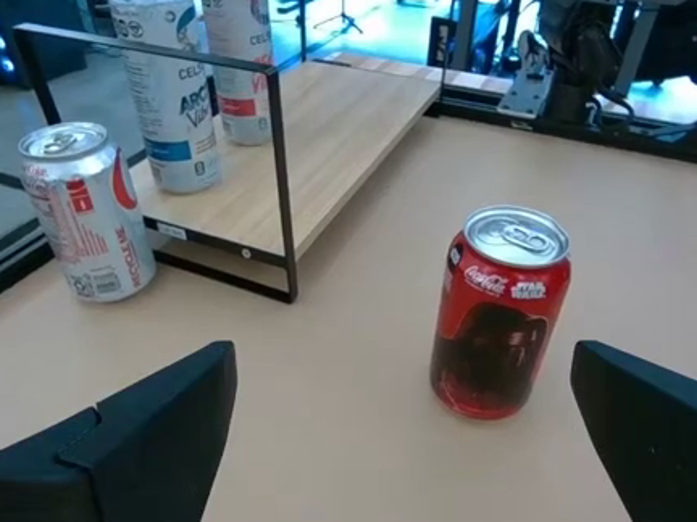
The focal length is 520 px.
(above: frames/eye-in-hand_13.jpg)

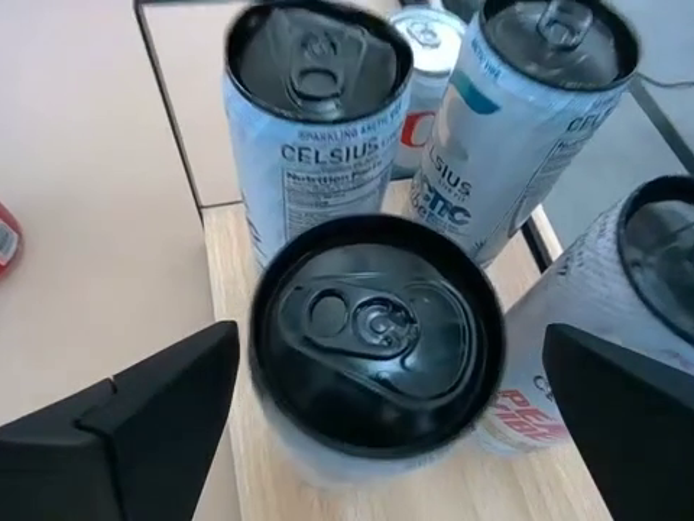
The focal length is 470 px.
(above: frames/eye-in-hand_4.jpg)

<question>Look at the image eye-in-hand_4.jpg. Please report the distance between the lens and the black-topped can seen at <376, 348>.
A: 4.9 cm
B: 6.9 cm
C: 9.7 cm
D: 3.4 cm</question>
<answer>C</answer>
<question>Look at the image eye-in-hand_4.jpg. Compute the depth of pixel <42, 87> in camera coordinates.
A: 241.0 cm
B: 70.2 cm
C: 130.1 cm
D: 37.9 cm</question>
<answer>D</answer>
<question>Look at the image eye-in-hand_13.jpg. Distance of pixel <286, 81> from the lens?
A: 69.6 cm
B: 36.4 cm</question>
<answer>A</answer>
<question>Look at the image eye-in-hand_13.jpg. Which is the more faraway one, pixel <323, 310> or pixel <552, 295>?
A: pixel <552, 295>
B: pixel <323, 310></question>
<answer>B</answer>
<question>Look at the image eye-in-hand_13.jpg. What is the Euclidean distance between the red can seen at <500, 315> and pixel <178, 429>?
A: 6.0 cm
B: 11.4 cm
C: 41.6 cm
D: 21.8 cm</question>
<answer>D</answer>
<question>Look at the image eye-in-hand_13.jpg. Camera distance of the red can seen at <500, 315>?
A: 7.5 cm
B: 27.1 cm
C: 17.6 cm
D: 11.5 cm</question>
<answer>B</answer>
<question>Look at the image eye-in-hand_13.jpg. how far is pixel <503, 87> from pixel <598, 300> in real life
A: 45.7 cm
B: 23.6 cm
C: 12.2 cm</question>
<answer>A</answer>
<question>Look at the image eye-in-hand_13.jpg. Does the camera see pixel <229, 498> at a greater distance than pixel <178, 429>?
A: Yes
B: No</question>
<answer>A</answer>
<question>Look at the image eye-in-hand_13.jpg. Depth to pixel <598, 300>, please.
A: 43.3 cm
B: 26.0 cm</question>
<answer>A</answer>
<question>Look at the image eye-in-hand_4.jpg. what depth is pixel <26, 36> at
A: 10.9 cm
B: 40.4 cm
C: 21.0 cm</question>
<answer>B</answer>
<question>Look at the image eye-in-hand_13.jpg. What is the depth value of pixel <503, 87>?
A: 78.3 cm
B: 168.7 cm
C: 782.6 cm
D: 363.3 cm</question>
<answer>A</answer>
